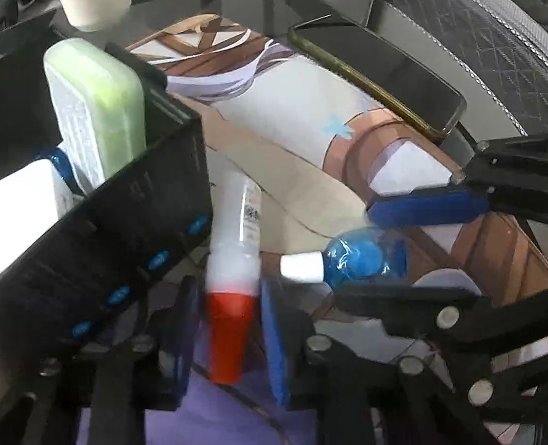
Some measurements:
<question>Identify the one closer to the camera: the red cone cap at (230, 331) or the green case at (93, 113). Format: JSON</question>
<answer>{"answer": "green case"}</answer>
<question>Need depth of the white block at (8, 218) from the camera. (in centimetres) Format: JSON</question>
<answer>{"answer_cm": 8.4}</answer>
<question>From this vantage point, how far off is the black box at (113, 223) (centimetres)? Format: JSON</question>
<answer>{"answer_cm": 7.5}</answer>
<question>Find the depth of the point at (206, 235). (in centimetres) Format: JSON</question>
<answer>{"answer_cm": 13.7}</answer>
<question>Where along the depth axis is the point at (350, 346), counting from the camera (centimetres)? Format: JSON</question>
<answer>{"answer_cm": 12.5}</answer>
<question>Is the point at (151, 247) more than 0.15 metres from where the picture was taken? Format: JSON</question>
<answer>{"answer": false}</answer>
